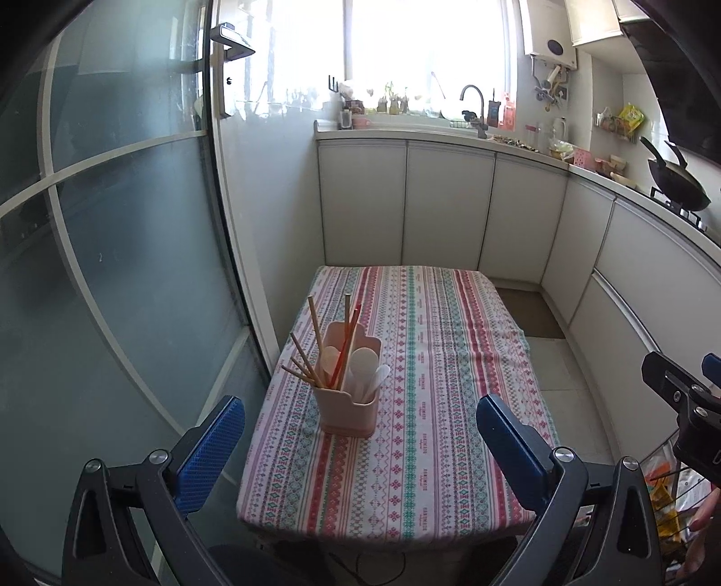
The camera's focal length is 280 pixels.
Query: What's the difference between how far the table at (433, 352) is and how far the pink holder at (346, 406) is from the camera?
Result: Depth difference is 22.5 cm.
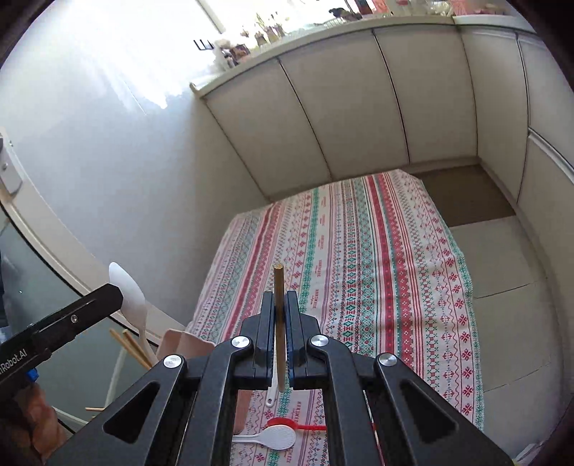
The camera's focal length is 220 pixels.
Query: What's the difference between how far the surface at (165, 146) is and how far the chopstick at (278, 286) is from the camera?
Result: Depth difference is 53.5 cm.
